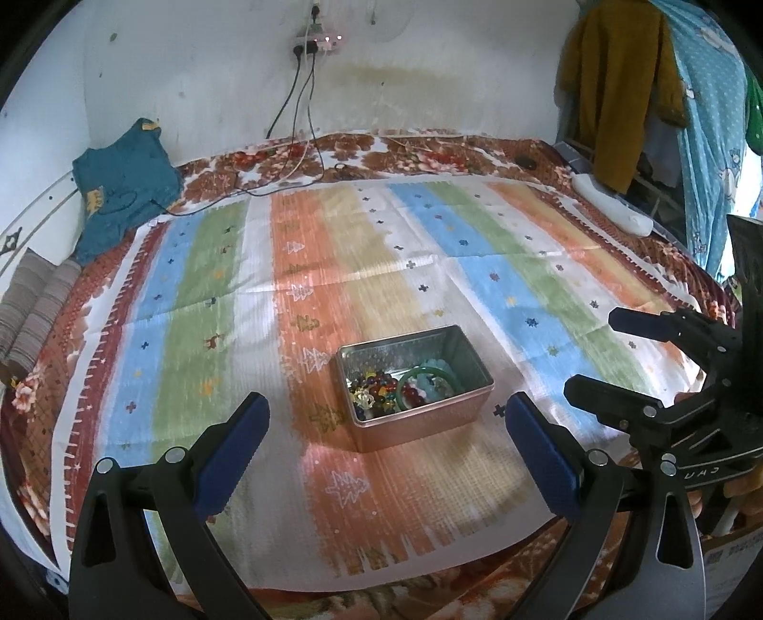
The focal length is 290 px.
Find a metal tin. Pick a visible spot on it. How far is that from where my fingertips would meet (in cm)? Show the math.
Where the fingertips would meet: pixel (386, 391), depth ≈ 13.1 cm
Metal tin: pixel (404, 352), depth ≈ 33.1 cm
Forward = object depth − fingertip depth = 33.1 − 13.1 = 20.0 cm
Right of the fingertips ≈ 2.0 cm
Down from the fingertips ≈ 0.8 cm
Straight-line distance = √(forward² + right² + down²) = √(20.0² + 2.0² + 0.8²) = 20.1 cm
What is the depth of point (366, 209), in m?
0.647
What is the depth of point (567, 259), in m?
0.576
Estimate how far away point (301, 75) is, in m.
0.745
